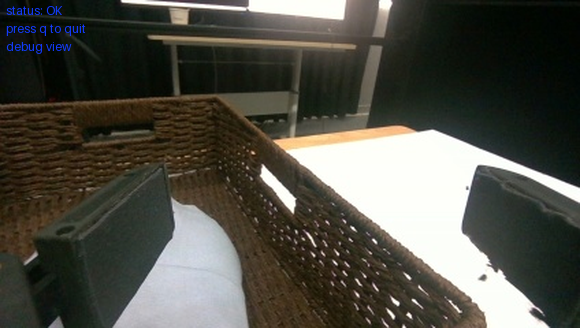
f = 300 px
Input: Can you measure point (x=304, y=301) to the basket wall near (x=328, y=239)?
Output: Roughly 8cm.
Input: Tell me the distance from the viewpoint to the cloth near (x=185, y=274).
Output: Roughly 19cm.
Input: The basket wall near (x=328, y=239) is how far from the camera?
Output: Roughly 22cm.
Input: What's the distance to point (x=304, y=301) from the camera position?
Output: Roughly 26cm.
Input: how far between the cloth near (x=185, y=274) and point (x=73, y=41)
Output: Roughly 145cm.
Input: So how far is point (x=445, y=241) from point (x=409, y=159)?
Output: Roughly 24cm.
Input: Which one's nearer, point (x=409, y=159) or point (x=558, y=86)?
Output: Point (x=409, y=159).
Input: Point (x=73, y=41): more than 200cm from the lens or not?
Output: No.
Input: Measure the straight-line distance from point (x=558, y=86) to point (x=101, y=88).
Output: Roughly 218cm.
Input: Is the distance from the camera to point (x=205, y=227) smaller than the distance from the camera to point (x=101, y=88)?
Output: Yes.
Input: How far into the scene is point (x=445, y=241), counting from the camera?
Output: Roughly 36cm.
